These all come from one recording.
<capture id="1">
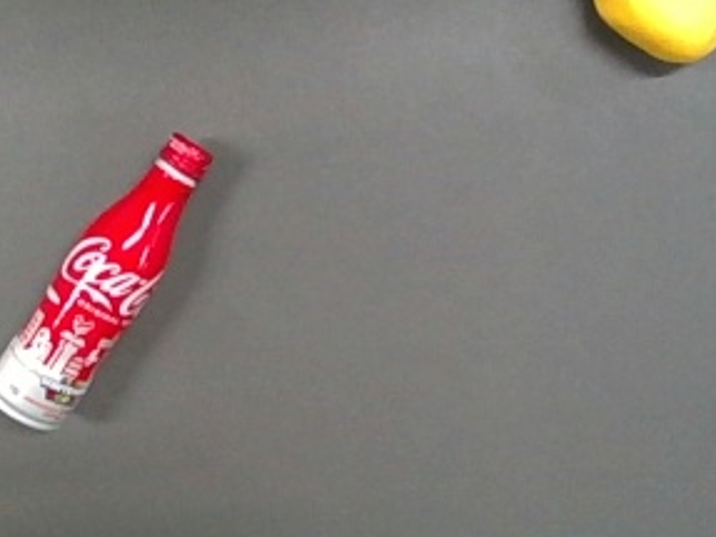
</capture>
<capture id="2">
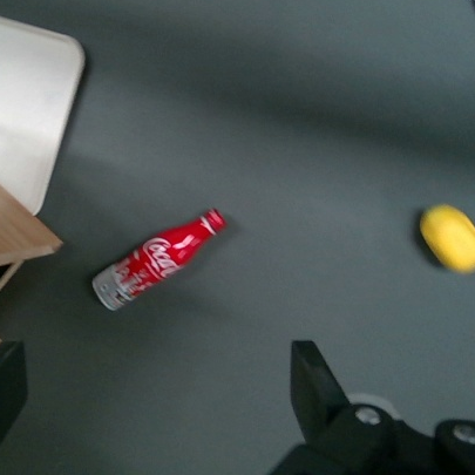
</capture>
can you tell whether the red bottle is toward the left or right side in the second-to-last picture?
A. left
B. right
A
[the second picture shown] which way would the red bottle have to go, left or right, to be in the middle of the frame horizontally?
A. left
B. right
B
